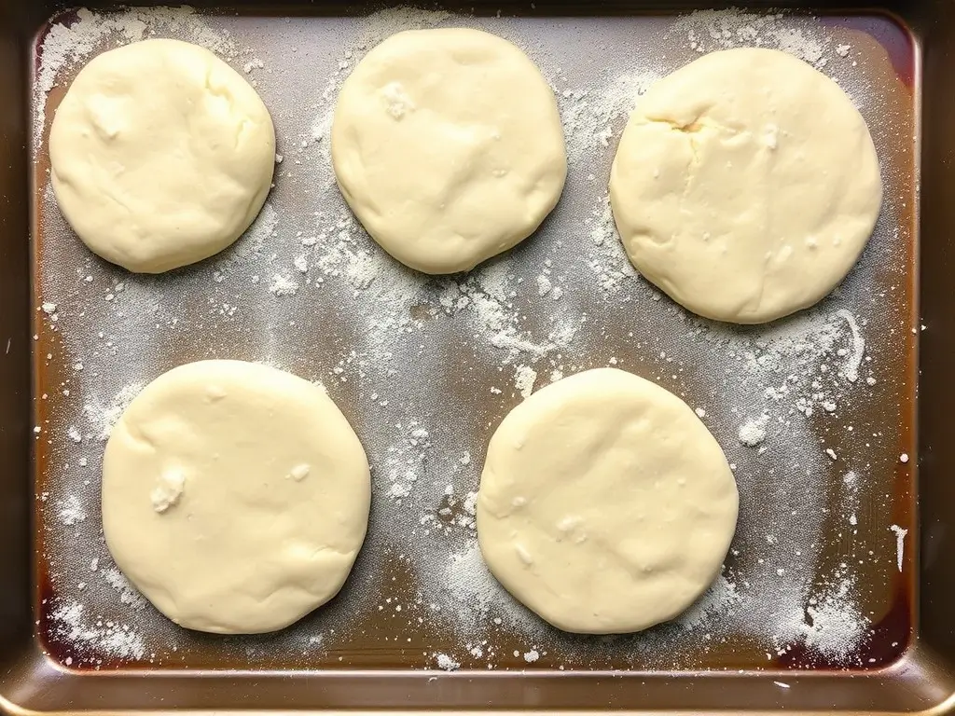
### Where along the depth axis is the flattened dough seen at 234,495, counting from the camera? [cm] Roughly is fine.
46 centimetres from the camera.

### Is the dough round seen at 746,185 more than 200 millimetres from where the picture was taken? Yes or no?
yes

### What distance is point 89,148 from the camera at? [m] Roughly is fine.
Close to 0.46 metres.

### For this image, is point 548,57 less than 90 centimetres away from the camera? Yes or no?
yes

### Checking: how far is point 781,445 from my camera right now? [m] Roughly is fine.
Close to 0.48 metres.

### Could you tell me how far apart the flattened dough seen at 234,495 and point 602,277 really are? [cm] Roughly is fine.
Roughly 16 centimetres.

